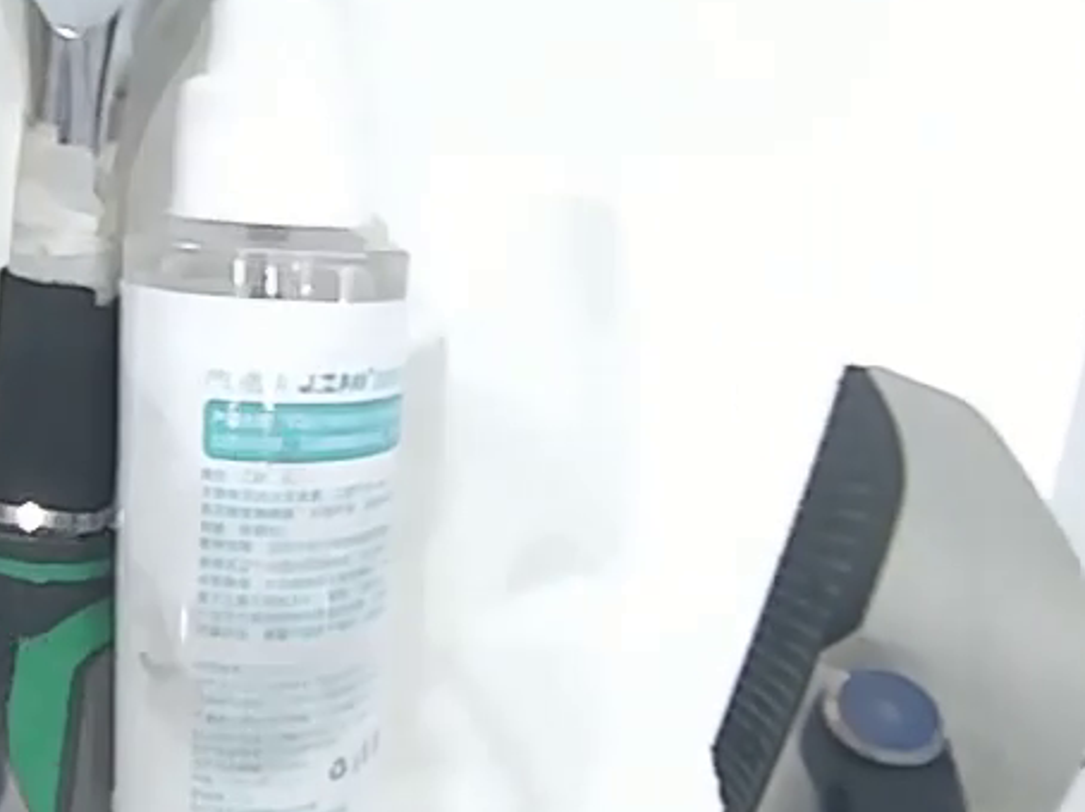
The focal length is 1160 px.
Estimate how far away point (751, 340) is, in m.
0.191
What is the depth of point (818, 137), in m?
0.185
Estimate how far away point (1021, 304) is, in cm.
19.5
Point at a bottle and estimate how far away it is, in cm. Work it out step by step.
Pixel: (261, 309)
Endpoints: (123, 393), (400, 398)
Apparent size = √((400 - 123)² + (398 - 393)²) = 277 px
True size ≈ 3.8 cm
Depth = focal length · true size / apparent size = 1160 · 3.8 / 277 = 15.9 cm
